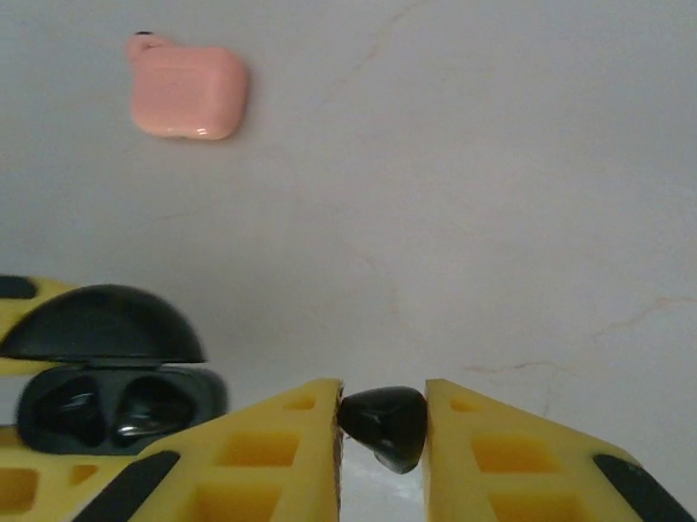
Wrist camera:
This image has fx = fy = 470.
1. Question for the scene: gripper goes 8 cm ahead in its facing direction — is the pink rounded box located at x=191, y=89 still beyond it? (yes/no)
yes
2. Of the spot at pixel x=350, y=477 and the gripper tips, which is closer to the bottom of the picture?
The spot at pixel x=350, y=477 is nearer the bottom of the picture than the gripper tips.
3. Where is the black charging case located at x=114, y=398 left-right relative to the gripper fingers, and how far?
Roughly 6.4 cm left for the black charging case.
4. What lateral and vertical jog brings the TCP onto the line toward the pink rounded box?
Roughly 9.1 cm left and 3.6 cm up.
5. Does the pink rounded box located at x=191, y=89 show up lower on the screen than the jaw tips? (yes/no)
No.
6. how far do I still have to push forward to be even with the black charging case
About 1.1 cm along the axis.
